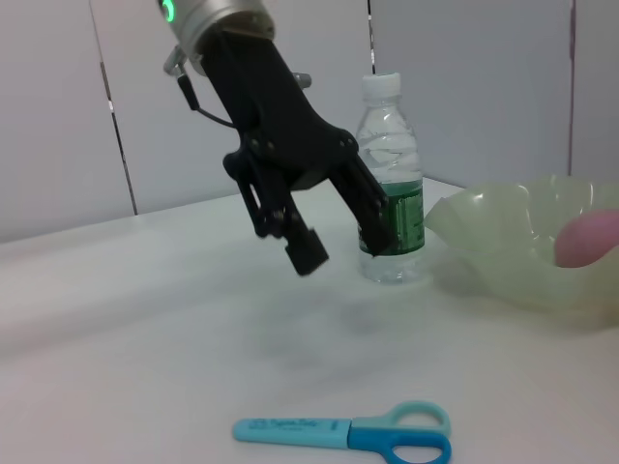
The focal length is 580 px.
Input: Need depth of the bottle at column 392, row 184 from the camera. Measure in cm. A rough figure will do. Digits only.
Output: 48
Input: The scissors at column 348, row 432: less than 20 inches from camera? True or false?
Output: true
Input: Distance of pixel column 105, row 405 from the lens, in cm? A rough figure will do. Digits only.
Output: 39
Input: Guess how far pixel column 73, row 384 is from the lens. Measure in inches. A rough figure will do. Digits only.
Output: 16
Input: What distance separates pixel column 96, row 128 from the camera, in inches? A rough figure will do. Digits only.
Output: 31
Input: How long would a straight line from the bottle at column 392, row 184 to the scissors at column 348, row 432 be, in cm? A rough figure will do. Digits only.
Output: 22
